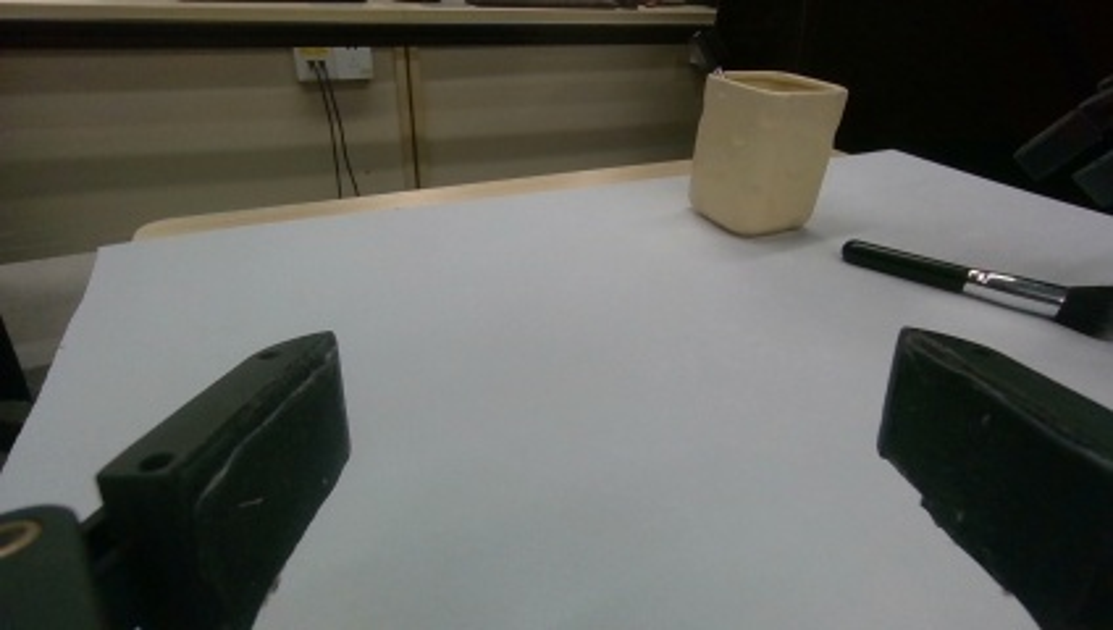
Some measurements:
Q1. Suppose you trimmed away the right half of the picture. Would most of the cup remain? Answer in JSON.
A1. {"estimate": "no"}

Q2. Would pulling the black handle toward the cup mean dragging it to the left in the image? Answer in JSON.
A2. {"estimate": "yes"}

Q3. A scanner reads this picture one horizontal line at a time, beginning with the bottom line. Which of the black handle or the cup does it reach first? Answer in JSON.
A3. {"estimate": "the black handle"}

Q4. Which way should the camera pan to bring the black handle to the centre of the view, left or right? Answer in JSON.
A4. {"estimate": "right"}

